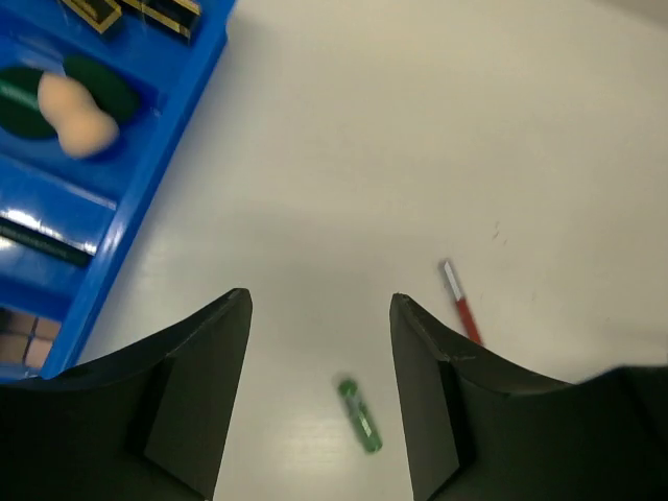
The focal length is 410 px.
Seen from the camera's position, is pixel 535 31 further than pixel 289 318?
Yes

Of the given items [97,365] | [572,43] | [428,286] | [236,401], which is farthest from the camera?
[572,43]

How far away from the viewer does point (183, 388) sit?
8.9 centimetres

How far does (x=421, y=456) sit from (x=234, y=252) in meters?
0.28

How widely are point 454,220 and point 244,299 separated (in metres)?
0.32

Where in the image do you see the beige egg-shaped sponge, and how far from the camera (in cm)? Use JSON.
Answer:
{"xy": [76, 116], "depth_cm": 27.1}

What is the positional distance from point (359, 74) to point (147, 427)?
374 millimetres

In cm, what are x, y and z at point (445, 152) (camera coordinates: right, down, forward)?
(11.3, -10.3, 41.6)

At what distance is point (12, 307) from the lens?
0.27 metres

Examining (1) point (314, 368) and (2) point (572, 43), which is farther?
(2) point (572, 43)

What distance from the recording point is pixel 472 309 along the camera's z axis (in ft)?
1.40

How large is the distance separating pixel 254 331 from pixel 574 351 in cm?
37.6

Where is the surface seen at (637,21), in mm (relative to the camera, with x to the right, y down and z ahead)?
(378, -290, 507)

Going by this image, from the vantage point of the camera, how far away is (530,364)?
0.46m

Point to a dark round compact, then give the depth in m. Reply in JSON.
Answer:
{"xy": [16, 96], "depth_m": 0.279}

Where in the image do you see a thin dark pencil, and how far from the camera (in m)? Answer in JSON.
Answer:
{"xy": [42, 240], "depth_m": 0.286}

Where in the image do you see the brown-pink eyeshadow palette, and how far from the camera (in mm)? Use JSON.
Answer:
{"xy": [21, 338], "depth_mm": 287}

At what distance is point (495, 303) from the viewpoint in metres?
0.44

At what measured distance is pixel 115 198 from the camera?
0.31 m

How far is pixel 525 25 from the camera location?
44.9 cm

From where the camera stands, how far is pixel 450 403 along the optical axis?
0.07 meters
